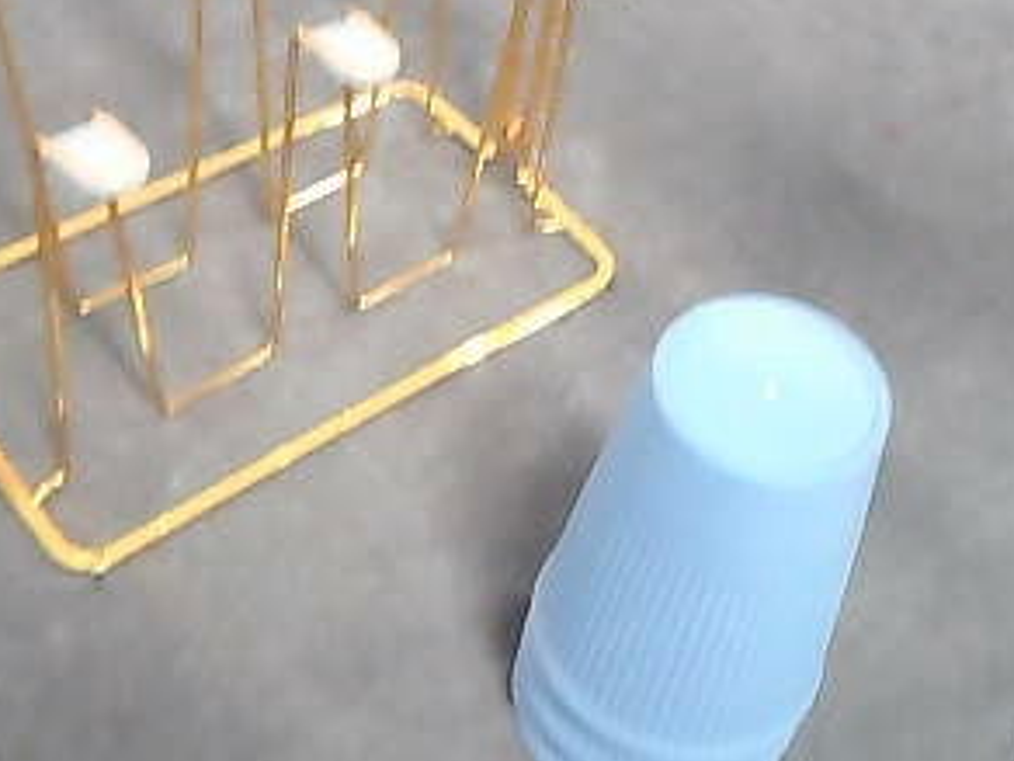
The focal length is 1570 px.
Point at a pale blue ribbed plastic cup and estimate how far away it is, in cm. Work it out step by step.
Pixel: (692, 582)
Edges: (569, 521), (842, 599)
Apparent size = sqrt((842 - 569)^2 + (599 - 521)^2) = 284 px
Physical size: about 7.2 cm
Distance from the camera = focal length * physical size / apparent size = 1570 * 7.2 / 284 = 39.8 cm
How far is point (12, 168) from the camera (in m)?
0.586
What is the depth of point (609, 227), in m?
0.607
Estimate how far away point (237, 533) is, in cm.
49.8
